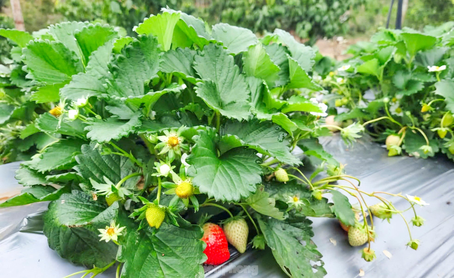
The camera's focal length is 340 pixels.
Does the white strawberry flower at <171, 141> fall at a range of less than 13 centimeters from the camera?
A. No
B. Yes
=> A.
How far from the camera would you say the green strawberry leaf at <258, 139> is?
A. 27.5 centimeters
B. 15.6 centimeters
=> A.
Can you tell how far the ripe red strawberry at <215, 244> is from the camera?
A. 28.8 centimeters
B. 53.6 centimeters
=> A.
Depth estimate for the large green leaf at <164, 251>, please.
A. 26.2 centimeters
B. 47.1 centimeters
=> A.
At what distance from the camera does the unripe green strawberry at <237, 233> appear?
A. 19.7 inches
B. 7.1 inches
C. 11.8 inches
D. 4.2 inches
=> C.
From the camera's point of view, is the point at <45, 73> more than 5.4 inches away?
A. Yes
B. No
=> A.
